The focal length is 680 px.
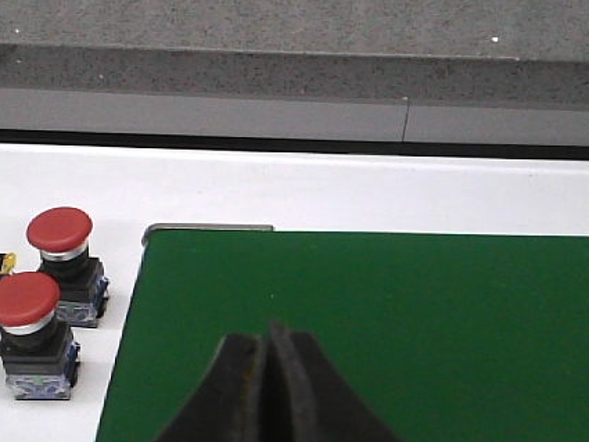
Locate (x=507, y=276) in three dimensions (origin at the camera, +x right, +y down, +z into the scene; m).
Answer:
(0.119, 0.031, 0.388)

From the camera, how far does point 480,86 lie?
552 mm

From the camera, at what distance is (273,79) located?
55.5cm

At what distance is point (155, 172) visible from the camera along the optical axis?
0.571 meters

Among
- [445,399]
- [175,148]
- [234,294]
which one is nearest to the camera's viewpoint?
[445,399]

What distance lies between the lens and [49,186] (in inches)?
21.80

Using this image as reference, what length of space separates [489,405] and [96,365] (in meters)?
0.233

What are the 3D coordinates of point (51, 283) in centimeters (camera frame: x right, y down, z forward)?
(-13.2, 3.4, 36.5)

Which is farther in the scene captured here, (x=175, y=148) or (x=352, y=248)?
(x=175, y=148)

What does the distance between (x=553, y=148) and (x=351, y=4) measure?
0.711 ft

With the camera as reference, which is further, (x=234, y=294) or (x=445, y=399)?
(x=234, y=294)

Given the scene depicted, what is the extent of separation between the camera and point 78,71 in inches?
21.96

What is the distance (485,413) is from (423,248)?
0.370 ft

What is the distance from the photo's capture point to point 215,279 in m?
0.382

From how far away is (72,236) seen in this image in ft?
1.298

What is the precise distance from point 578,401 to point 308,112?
332 mm

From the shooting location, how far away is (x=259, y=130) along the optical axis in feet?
1.954

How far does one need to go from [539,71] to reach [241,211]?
0.256 meters

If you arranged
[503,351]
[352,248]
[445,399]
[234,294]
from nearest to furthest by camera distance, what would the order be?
1. [445,399]
2. [503,351]
3. [234,294]
4. [352,248]

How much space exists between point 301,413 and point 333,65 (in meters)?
0.481

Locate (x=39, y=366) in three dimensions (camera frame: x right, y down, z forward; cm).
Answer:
(-14.2, 8.1, 37.5)

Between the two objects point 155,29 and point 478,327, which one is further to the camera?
point 155,29

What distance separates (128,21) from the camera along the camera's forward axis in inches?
22.67
